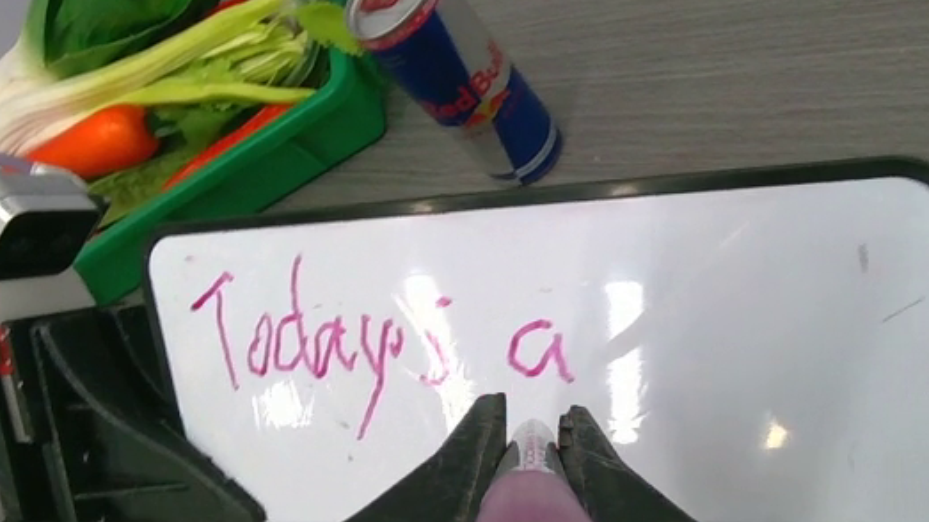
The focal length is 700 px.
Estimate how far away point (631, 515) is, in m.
0.086
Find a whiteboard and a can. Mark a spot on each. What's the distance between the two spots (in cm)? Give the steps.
Whiteboard: pixel (748, 325), depth ≈ 20.2 cm
Can: pixel (409, 16), depth ≈ 30.4 cm
Difference across the image ≈ 18.1 cm
Depth difference = 30.4 − 20.2 = 10.2 cm
Distance = √(difference across the image² + depth difference²) = √(18.1² + 10.2²) = 20.8 cm
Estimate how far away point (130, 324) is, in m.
0.312
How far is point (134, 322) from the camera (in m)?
0.313
